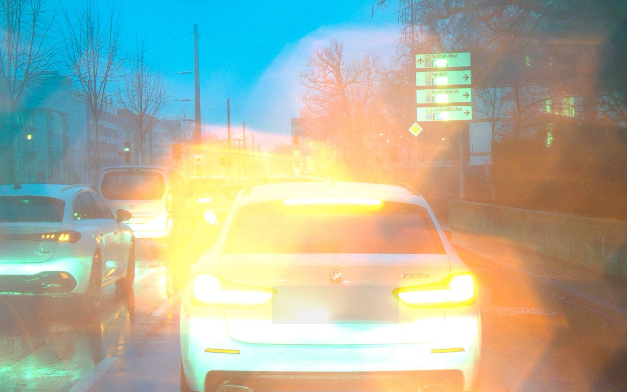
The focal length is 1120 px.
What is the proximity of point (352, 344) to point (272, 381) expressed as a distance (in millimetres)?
477

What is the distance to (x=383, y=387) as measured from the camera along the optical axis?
20.0 feet

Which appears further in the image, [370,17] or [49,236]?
[370,17]

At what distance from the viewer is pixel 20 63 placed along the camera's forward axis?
23.9m

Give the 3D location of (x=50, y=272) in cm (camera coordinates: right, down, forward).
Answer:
(-277, 85, 1188)

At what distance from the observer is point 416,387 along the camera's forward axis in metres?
6.07

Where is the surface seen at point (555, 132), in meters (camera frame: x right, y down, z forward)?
(6.43, -1.56, 29.48)

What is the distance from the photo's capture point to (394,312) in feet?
20.2

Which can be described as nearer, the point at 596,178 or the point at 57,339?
the point at 57,339

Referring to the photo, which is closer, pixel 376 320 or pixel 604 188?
pixel 376 320

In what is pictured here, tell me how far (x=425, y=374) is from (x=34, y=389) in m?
6.88

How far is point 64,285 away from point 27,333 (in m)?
0.63

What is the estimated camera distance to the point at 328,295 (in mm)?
6135

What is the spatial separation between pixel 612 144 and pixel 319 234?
1651 centimetres

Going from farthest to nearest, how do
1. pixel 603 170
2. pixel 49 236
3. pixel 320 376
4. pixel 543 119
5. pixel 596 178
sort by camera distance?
pixel 543 119, pixel 596 178, pixel 603 170, pixel 49 236, pixel 320 376

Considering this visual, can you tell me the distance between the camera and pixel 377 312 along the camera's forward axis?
6.13 meters

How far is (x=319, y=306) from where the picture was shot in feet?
20.1

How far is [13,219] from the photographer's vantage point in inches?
468

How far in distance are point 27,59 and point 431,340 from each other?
19365 mm

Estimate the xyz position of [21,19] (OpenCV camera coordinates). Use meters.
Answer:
(-6.26, -3.69, 24.13)

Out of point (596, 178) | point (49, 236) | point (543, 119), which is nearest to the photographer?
point (49, 236)

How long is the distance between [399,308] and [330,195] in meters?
0.75

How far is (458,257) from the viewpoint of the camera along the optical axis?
20.2ft
